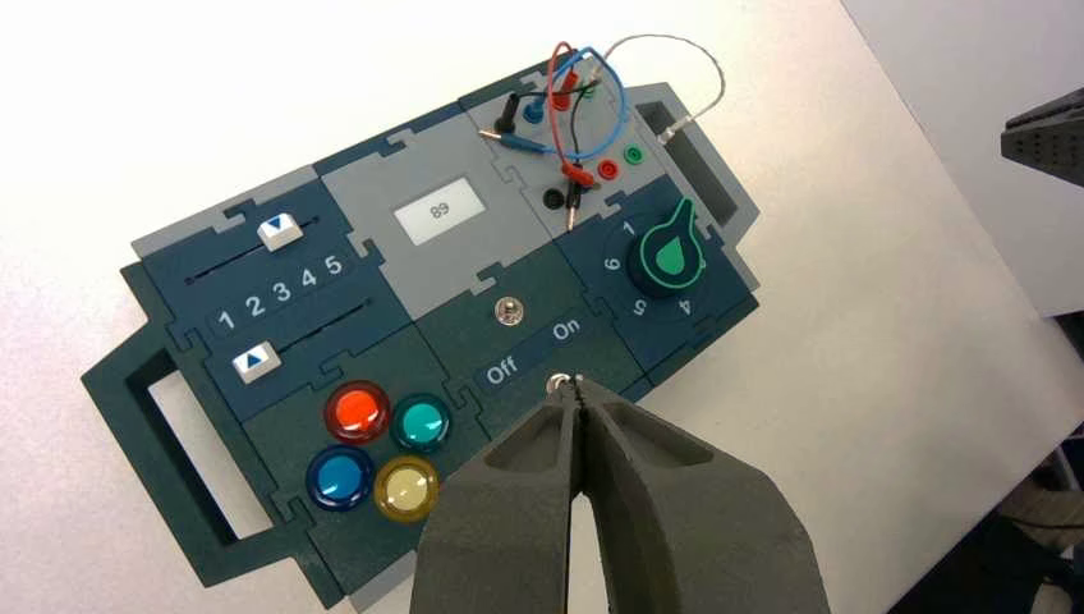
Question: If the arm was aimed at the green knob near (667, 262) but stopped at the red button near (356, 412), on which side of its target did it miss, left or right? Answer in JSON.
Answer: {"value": "left"}

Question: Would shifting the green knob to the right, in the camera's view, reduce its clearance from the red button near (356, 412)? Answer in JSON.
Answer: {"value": "no"}

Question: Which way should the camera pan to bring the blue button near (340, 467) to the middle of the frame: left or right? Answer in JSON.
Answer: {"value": "left"}

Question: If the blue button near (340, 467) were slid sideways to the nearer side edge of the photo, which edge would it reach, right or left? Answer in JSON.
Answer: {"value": "left"}

